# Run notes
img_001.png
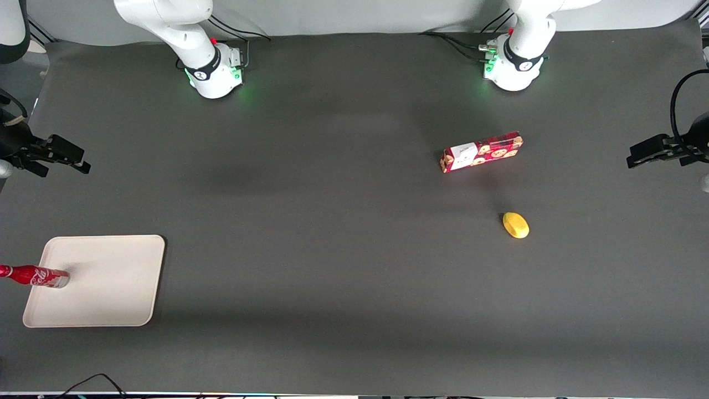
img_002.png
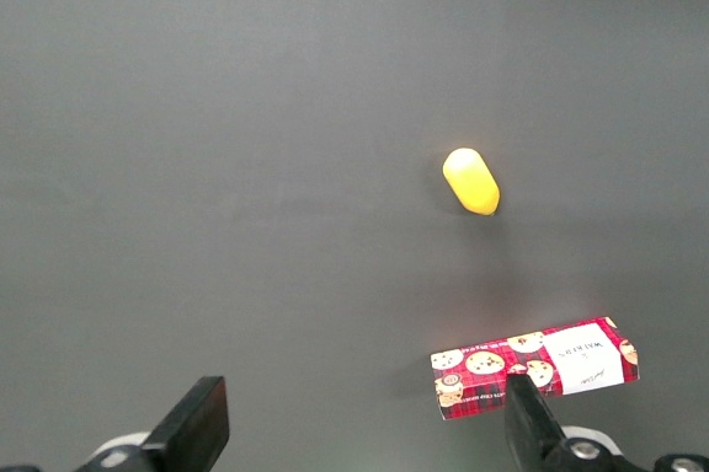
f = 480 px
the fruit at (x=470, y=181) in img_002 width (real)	0.047 metres
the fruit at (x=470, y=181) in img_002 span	0.088 metres
